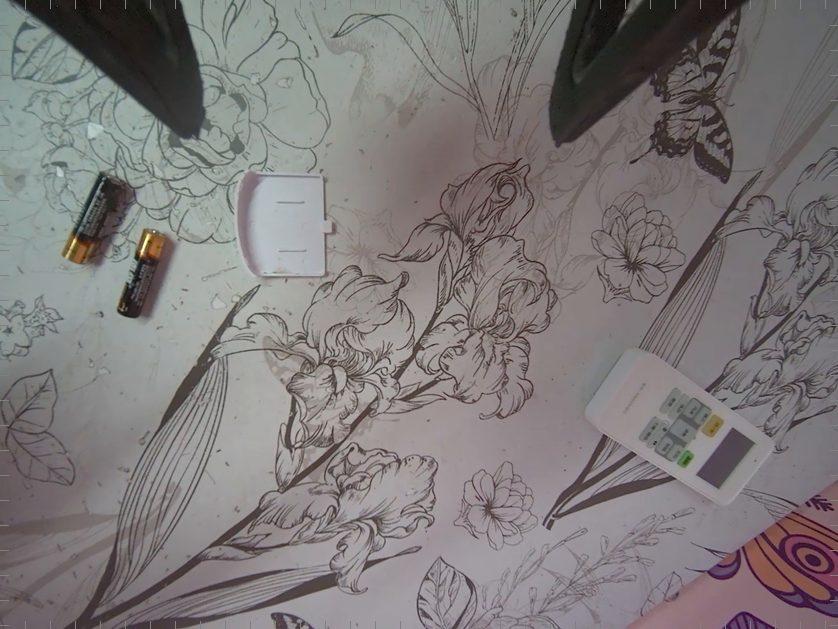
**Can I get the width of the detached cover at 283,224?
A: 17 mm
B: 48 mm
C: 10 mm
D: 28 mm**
B

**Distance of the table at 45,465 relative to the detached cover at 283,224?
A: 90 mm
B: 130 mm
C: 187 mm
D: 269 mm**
C

